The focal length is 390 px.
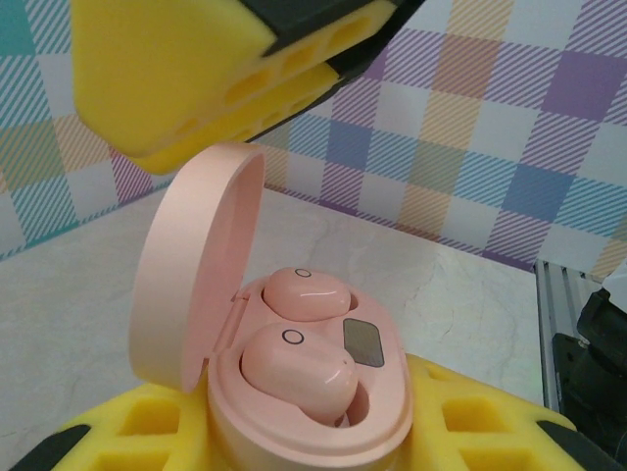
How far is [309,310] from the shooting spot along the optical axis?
80 mm

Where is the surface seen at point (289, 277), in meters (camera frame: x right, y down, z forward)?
(-0.004, 0.009, 0.086)

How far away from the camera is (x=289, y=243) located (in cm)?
65.6

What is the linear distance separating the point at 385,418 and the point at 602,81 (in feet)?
2.304

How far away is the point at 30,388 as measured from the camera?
1.237ft

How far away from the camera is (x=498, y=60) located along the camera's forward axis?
0.606 metres

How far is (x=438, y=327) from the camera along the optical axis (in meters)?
0.518

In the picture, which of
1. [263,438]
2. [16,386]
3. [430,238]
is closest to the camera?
[263,438]

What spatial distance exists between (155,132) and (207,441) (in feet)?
0.175

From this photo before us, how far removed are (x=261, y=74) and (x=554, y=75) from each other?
674mm

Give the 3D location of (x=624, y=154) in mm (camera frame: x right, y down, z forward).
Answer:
(486, -126, 584)

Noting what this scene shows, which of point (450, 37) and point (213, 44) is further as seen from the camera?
point (450, 37)

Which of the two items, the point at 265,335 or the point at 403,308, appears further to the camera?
the point at 403,308

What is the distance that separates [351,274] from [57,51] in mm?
547

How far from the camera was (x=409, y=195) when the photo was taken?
76.4cm

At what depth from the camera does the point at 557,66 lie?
576 millimetres

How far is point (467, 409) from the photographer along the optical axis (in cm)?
6.7
